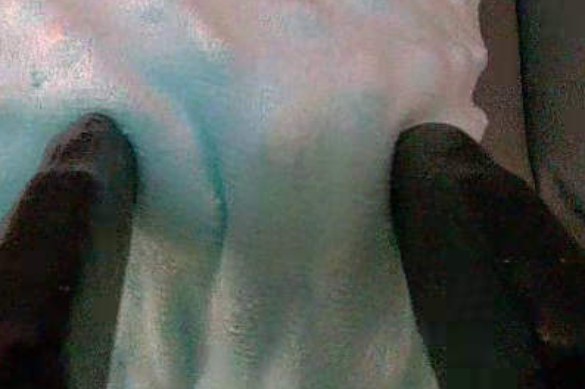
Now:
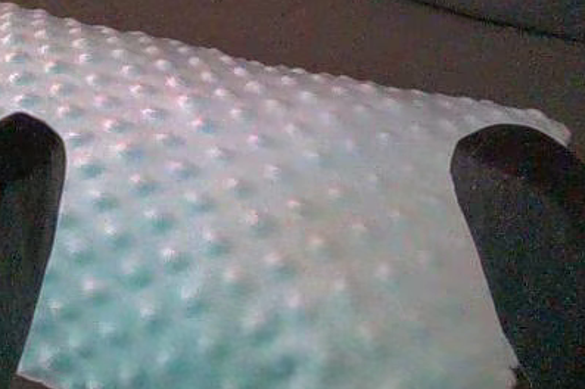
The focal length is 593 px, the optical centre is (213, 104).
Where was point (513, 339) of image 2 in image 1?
on the gripper
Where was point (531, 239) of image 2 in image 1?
on the gripper
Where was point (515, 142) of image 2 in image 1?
on the gripper
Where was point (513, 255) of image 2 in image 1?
on the gripper
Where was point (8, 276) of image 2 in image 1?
on the gripper
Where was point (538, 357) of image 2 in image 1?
on the gripper
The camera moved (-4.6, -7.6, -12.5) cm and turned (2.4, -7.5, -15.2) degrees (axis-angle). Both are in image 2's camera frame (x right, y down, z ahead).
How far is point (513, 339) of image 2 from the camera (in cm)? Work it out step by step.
In image 1: it moves with the camera, so can't triangulate
Depth by eye: about 8.7 cm
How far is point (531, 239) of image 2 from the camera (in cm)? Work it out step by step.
In image 1: it moves with the camera, so can't triangulate
Depth by eye: about 8.1 cm
